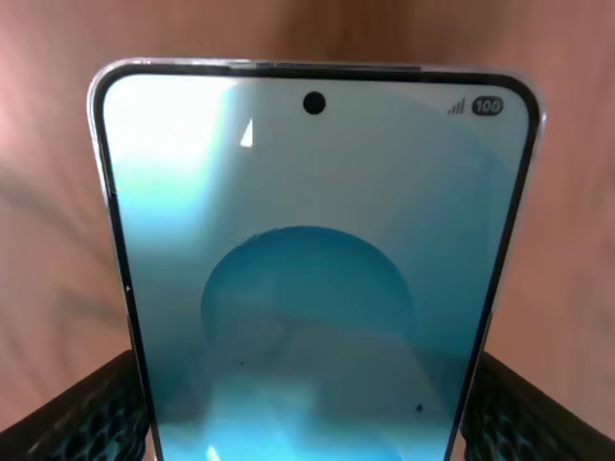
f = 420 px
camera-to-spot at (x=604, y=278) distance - 496 mm
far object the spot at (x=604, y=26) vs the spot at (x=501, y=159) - The spot at (x=604, y=26)
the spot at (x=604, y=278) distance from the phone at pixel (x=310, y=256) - 550 mm
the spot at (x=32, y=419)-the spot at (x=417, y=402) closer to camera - The spot at (x=32, y=419)
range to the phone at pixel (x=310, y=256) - 76 mm
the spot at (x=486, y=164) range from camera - 69 mm
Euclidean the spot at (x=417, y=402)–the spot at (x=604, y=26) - 394 mm
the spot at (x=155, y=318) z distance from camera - 81 mm
